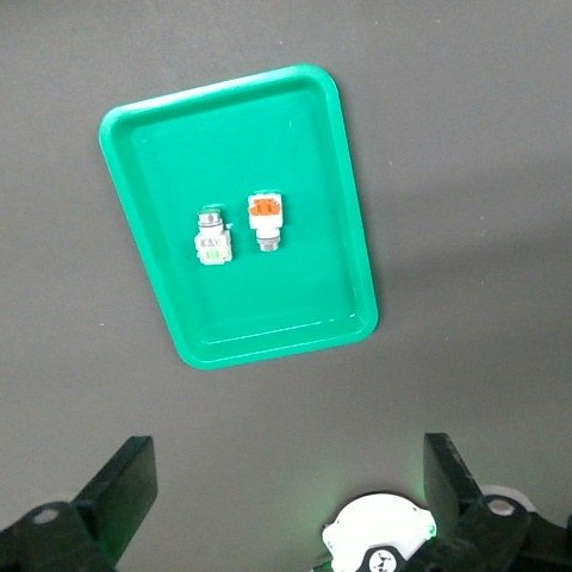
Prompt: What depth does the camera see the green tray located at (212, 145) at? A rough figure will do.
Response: roughly 53 centimeters

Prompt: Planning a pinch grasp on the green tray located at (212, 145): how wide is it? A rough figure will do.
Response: roughly 26 centimeters

